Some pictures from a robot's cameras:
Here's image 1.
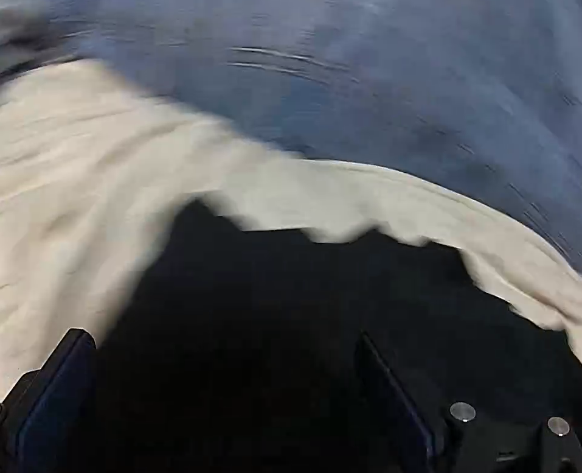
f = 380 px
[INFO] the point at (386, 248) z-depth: 30 cm.
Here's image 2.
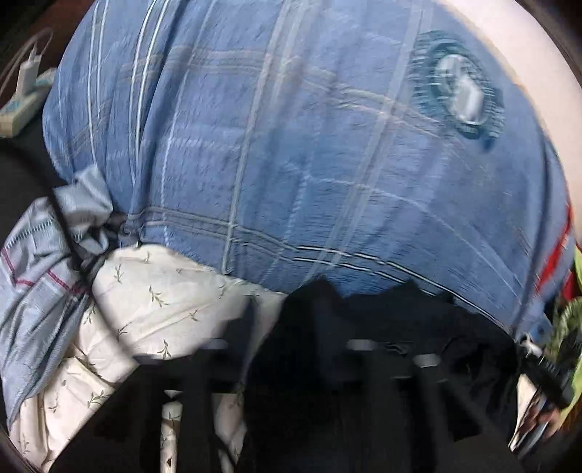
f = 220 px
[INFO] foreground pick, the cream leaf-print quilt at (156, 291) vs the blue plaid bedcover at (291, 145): The blue plaid bedcover.
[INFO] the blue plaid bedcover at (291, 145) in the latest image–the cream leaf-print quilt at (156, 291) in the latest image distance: 19 cm.
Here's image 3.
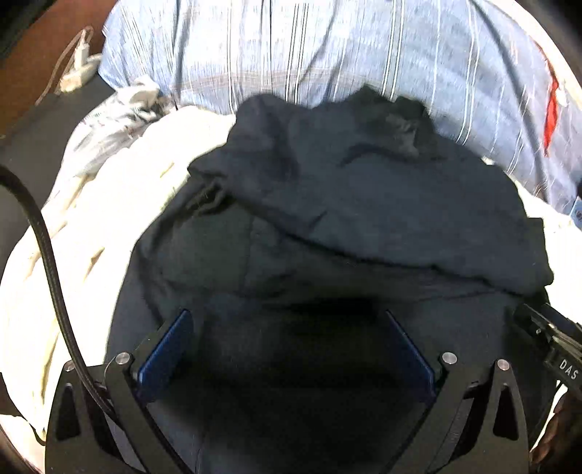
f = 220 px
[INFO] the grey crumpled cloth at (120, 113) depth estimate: 24 cm.
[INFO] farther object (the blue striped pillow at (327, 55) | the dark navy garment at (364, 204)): The blue striped pillow.
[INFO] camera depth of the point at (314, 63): 24 cm.
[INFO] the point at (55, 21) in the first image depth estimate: 25 cm.
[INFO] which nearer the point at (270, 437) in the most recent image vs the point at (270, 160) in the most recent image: The point at (270, 437) in the most recent image.
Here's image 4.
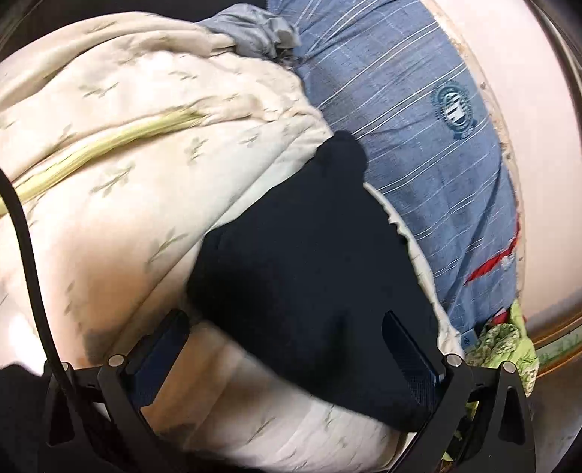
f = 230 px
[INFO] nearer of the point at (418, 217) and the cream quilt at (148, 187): The cream quilt at (148, 187).
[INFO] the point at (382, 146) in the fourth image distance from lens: 44 cm.
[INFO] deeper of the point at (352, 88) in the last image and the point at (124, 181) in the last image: The point at (352, 88) in the last image.
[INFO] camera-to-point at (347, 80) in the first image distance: 32 cm.
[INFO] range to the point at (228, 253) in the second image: 21 cm.
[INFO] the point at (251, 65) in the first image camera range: 31 cm.
